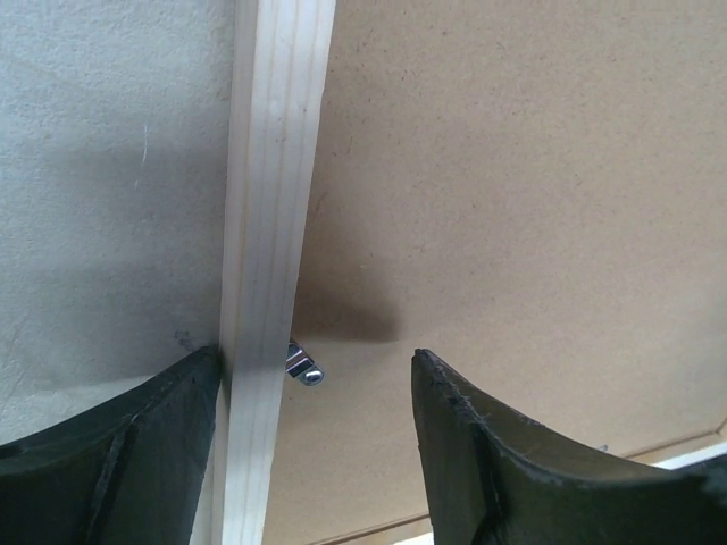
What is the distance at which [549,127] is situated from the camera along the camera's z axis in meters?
0.147

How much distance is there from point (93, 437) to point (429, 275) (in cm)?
11.0

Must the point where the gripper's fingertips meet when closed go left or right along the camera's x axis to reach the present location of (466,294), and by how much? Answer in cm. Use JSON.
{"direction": "right", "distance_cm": 5.0}

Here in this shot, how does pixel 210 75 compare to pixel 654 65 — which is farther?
pixel 654 65

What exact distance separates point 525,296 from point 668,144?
7.0 cm

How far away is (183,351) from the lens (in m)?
0.142

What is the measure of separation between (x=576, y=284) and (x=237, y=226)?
0.139 meters

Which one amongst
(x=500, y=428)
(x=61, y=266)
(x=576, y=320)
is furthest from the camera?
(x=576, y=320)

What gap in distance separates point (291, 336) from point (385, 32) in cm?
8.9

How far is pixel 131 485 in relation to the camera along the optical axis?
0.078m

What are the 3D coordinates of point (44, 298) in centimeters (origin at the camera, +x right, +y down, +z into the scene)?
(-7.9, 0.6, 11.7)

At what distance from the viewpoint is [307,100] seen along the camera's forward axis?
0.344 feet

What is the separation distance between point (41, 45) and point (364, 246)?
89 mm

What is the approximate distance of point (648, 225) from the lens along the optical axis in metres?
0.191

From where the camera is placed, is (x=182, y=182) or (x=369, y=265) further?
(x=369, y=265)

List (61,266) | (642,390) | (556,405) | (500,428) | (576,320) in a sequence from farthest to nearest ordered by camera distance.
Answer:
(642,390) → (556,405) → (576,320) → (61,266) → (500,428)

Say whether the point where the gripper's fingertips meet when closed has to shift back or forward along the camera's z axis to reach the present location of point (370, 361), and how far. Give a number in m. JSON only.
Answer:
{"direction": "forward", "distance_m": 0.024}

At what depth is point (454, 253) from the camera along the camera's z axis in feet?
0.524

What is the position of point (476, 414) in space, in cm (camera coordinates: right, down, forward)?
(2.1, 2.7, 9.2)

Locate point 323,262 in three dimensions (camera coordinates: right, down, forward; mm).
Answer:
(-12, -3, 140)

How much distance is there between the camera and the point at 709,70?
0.529 feet

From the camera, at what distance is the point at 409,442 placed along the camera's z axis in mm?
210

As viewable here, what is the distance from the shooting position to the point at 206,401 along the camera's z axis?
0.123 meters

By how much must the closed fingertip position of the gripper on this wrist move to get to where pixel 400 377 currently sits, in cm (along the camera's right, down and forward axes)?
(2.8, 1.4, 3.6)

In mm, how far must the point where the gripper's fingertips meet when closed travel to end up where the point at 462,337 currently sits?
64

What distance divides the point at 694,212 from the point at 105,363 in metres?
0.220
